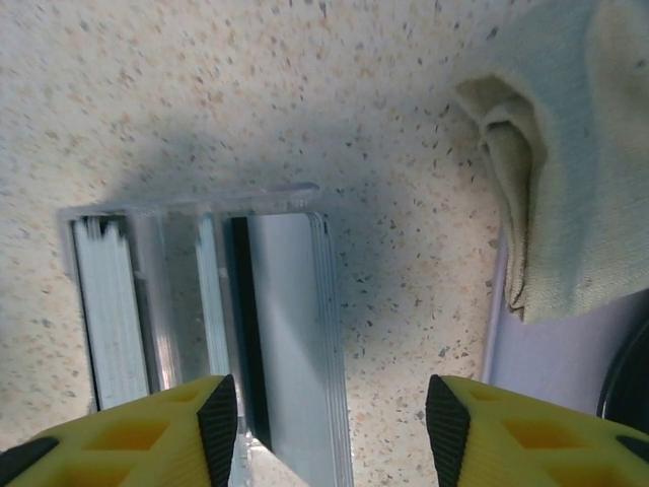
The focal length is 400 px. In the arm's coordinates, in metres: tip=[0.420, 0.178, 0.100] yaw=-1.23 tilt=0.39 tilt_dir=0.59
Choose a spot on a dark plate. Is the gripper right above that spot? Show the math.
Dark plate: pixel (623, 405)
Spot straight below the gripper: (350, 308)
Gap right in the picture ≈ 0.105 m
Gap up in the picture ≈ -0.032 m
Picture right, in the arm's axes = (cos(yaw), sin(yaw)) = (cos(-1.23), sin(-1.23)) = (0.334, -0.942)
Picture up, in the arm's axes = (-sin(yaw), cos(yaw)) = (0.942, 0.334)
Move = gap right × picture right + gap up × picture up = 0.105 × (0.334, -0.942) + (-0.032) × (0.942, 0.334) = (0.005, -0.110) m
Goal = tip + move = (0.420, 0.178) + (0.005, -0.110) = (0.425, 0.068) m
Length of the move = √(0.005² + (-0.110)²) = 0.110 m
Lined up (within 0.02 m)? 0.110 ≥ 0.02, so no
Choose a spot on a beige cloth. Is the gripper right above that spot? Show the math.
Beige cloth: pixel (555, 91)
Spot straight below the gripper: (350, 308)
Gap right in the picture ≈ 0.061 m
Gap up in the picture ≈ 0.075 m
Picture right, in the arm's axes = (cos(yaw), sin(yaw)) = (cos(-1.23), sin(-1.23)) = (0.334, -0.942)
Picture up, in the arm's axes = (-sin(yaw), cos(yaw)) = (0.942, 0.334)
Move = gap right × picture right + gap up × picture up = 0.061 × (0.334, -0.942) + 0.075 × (0.942, 0.334) = (0.091, -0.032) m
Goal = tip + move = (0.420, 0.178) + (0.091, -0.032) = (0.511, 0.146) m
Length of the move = √(0.091² + (-0.032)²) = 0.096 m
Lined up (within 0.02 m)? 0.096 ≥ 0.02, so no
